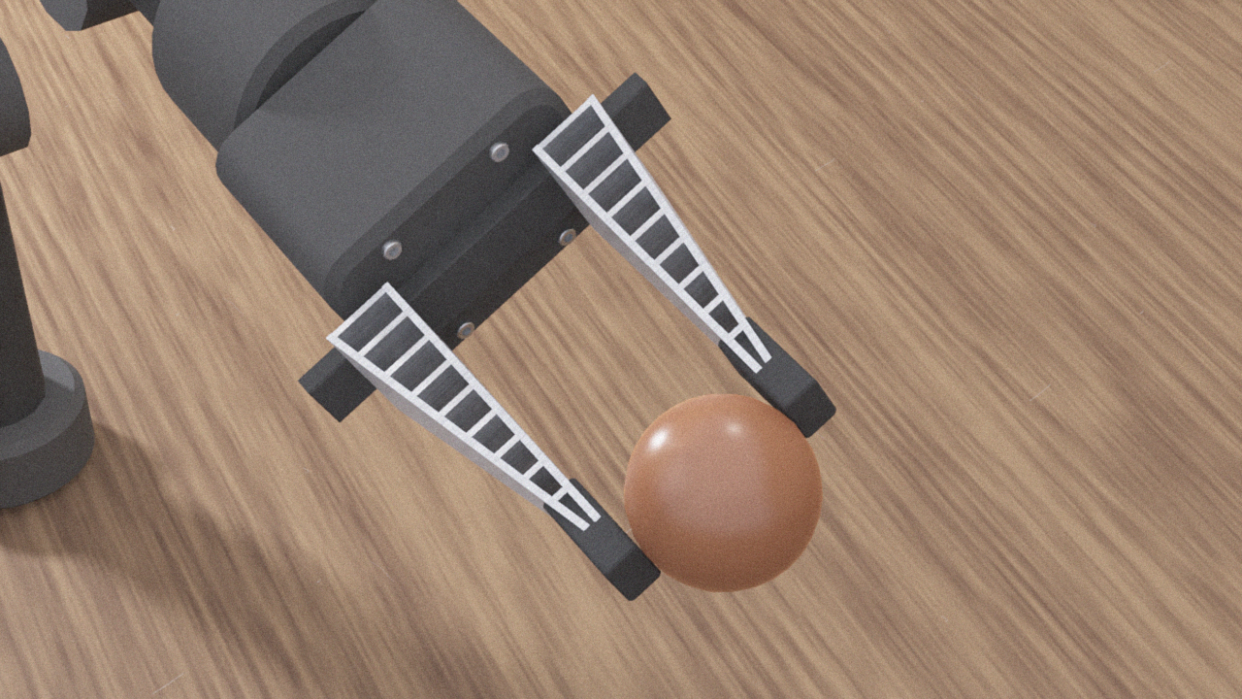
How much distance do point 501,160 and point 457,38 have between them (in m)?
0.035

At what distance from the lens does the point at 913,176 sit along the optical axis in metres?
1.284

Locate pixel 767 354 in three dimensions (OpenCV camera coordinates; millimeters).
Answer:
(32, 1, 542)

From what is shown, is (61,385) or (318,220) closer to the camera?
(318,220)

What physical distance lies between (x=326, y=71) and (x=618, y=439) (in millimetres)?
533

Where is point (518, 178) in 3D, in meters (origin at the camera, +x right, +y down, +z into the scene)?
(-0.024, -0.041, 0.595)

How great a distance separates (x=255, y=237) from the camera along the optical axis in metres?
1.258

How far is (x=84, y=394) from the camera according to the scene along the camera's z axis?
3.656 feet

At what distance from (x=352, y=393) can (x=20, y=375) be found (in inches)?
20.71

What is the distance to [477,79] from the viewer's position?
1.934 feet

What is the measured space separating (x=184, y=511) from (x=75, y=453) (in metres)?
0.057

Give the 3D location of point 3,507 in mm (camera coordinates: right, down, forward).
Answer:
(-271, 69, 1097)

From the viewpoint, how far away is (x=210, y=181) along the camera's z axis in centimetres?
129.8

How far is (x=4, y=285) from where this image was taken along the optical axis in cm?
105.6

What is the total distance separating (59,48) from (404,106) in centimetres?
86.0

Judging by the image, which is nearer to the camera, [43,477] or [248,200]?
[248,200]

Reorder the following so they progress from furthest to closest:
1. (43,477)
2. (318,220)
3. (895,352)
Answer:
(895,352) > (43,477) > (318,220)

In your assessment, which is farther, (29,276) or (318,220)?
(29,276)

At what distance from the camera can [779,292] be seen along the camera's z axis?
121.0cm

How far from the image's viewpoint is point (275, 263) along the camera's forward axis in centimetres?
124.0

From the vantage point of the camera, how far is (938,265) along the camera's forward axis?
122.3 centimetres

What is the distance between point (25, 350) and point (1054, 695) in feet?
1.512

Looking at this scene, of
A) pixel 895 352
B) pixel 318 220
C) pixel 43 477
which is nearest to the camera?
pixel 318 220
